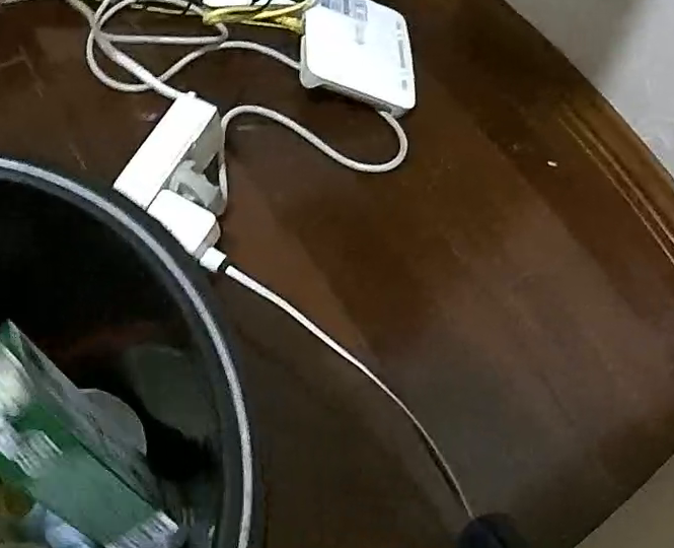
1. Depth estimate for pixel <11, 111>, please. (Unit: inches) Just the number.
20.4
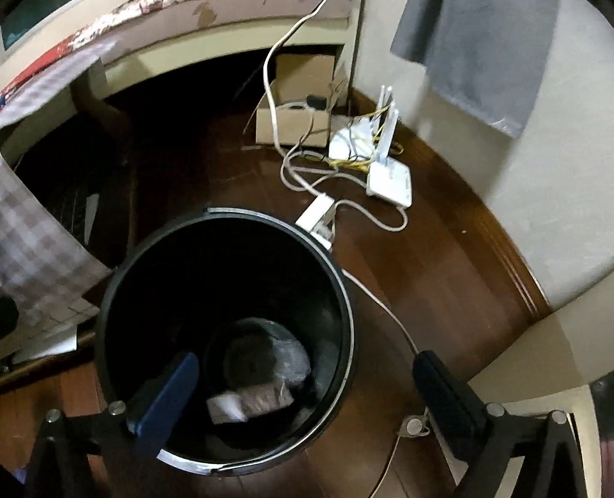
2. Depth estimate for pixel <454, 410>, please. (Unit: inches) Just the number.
2.6
